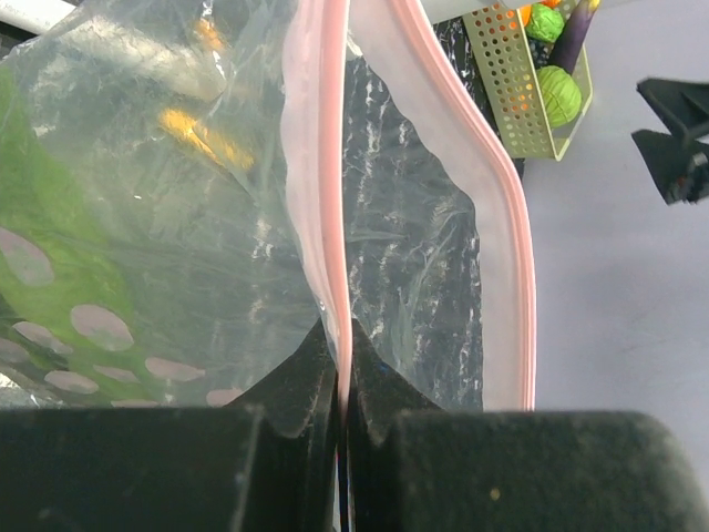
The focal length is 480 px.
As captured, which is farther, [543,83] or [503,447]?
[543,83]

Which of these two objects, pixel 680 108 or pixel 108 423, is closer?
pixel 108 423

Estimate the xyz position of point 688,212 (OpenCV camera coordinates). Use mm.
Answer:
(507, -82, 728)

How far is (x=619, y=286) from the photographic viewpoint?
30.43 inches

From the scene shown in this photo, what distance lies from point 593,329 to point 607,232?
0.163m

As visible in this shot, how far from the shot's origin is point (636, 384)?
736 mm

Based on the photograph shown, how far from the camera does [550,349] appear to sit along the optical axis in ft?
2.724

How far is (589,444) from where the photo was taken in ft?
0.105

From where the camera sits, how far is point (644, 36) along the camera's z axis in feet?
2.658

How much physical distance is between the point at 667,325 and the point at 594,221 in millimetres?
200

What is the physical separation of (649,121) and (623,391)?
1.437 feet

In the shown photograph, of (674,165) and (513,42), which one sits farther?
(513,42)

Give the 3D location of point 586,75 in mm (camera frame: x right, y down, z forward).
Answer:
(400, -328, 829)

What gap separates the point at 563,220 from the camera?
0.848 meters

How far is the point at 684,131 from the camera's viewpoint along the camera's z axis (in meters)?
0.409

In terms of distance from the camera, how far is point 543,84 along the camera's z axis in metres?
0.739

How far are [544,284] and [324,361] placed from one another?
823 millimetres
